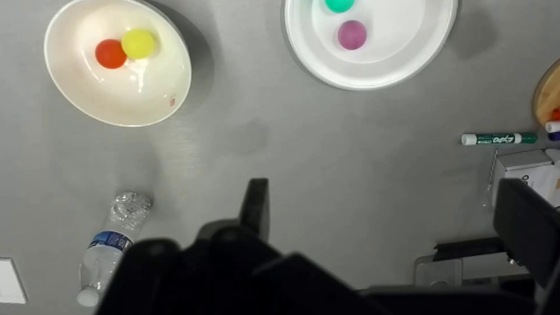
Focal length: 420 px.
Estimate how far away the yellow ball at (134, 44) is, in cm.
50.9
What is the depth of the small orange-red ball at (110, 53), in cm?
54.0
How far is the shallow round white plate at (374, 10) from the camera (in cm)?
54.7
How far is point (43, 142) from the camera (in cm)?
66.9
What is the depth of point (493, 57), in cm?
61.8
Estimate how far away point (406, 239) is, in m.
0.821
